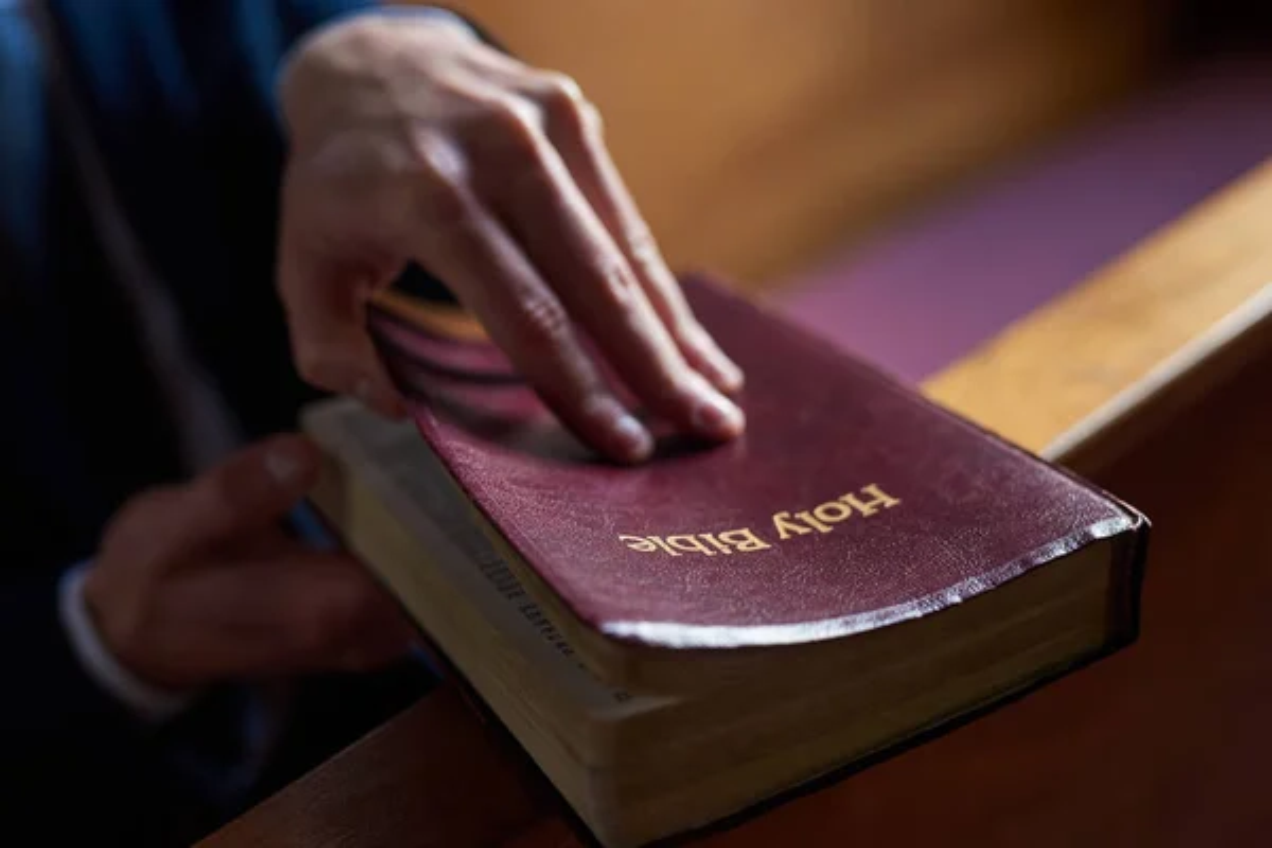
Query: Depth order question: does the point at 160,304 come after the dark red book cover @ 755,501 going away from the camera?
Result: yes
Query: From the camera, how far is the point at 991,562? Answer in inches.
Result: roughly 18.0 inches
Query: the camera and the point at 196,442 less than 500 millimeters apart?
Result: no
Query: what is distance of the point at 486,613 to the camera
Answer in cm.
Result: roughly 48.3 centimeters
